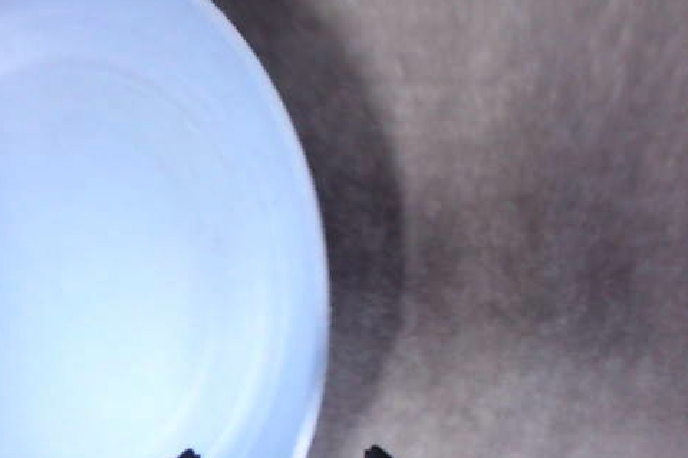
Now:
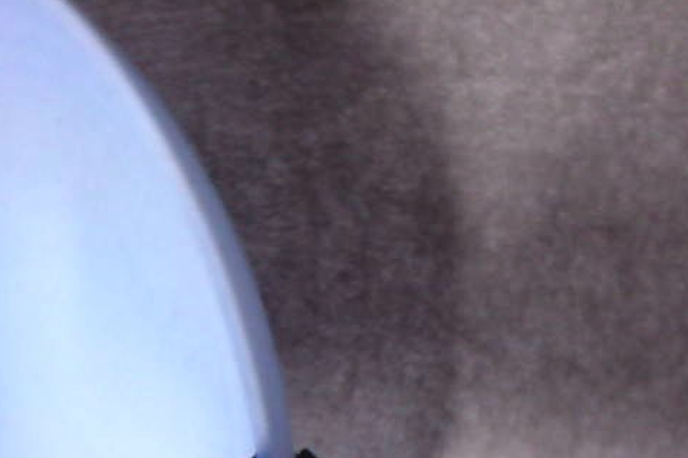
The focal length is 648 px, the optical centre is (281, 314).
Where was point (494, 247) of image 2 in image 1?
[432, 217]
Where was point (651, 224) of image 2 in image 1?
[550, 193]
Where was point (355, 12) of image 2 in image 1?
[324, 34]
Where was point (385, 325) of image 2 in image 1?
[346, 285]
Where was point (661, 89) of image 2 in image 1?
[554, 90]
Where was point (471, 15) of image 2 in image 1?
[414, 36]
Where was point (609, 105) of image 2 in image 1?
[517, 103]
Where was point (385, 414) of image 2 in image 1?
[346, 361]
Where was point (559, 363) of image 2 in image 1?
[484, 308]
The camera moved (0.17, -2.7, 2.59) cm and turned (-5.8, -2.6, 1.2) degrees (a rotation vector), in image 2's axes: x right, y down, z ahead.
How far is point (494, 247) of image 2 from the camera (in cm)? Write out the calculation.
Match in image 1: (432, 217)
Lens distortion: small
Corrected for the turn = (432, 217) rotated by (5.8, 2.6, -1.2) degrees = (464, 143)
Shift in y = 143 − 247 = -104 px
Pixels from centre = 143 − 314 = -171 px
Depth = (focal length × move down − pixels from centre × move ahead) / shift = (648 × (-2.7) − (-171) × 2.59) / (-104) = (-1749.6 − (-442.89)) / (-104) = -1306.71 / (-104) = 12.6 cm
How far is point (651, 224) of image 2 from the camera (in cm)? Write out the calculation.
Match in image 1: (550, 193)
Lens distortion: small
Corrected for the turn = (550, 193) rotated by (5.8, 2.6, -1.2) degrees = (589, 114)
Shift in y = 114 − 224 = -110 px
Pixels from centre = 114 − 314 = -200 px
Depth = (focal length × move down − pixels from centre × move ahead) / shift = (648 × (-2.7) − (-200) × 2.59) / (-110) = (-1749.6 − (-518)) / (-110) = -1231.6 / (-110) = 11.2 cm
